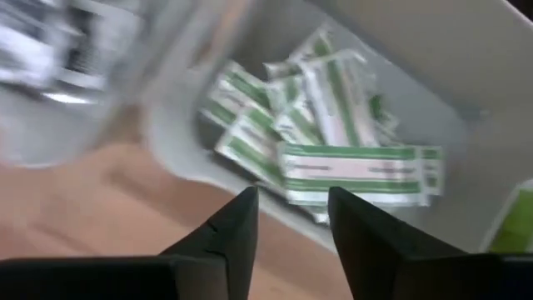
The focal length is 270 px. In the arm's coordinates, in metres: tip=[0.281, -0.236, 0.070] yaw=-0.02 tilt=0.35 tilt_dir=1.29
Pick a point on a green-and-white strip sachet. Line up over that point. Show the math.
Green-and-white strip sachet: at (378, 172)
Spot straight below the gripper: (284, 181)
Gap right in the image ≈ 0.056 m
Gap up in the image ≈ 0.004 m
Image right, in the arm's axes = (cos(yaw), sin(yaw)) = (cos(-0.02), sin(-0.02)) = (1.000, -0.020)
Image up, in the arm's axes = (-sin(yaw), cos(yaw)) = (0.020, 1.000)
Move = gap right × image right + gap up × image up = 0.056 × (1.000, -0.020) + 0.004 × (0.020, 1.000) = (0.056, 0.003) m
Target = tip + move = (0.281, -0.236) + (0.056, 0.003) = (0.337, -0.233) m
Distance to move = √(0.056² + 0.003²) = 0.056 m
Lined up already (within 0.02 m)? 0.056 ≥ 0.02, so no
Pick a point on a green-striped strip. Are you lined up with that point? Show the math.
Green-striped strip: at (404, 153)
Spot straight below the gripper: (284, 181)
Gap right in the image ≈ 0.074 m
Gap up in the image ≈ 0.014 m
Image right, in the arm's axes = (cos(yaw), sin(yaw)) = (cos(-0.02), sin(-0.02)) = (1.000, -0.020)
Image up, in the arm's axes = (-sin(yaw), cos(yaw)) = (0.020, 1.000)
Move = gap right × image right + gap up × image up = 0.074 × (1.000, -0.020) + 0.014 × (0.020, 1.000) = (0.074, 0.013) m
Target = tip + move = (0.281, -0.236) + (0.074, 0.013) = (0.355, -0.223) m
Distance to move = √(0.074² + 0.013²) = 0.075 m
Lined up (within 0.02 m)? 0.075 ≥ 0.02, so no
